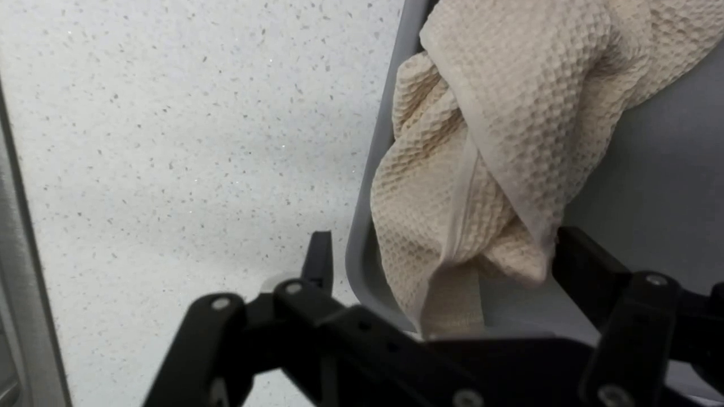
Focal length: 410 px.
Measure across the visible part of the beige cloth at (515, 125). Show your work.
Actual size ≈ 10.1 cm
Opposite edges: (418, 53), (587, 178)
Apparent size = √((587 - 418)² + (178 - 53)²) = 210 px
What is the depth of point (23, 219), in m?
0.298
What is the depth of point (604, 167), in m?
0.250
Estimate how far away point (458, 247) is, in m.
0.168
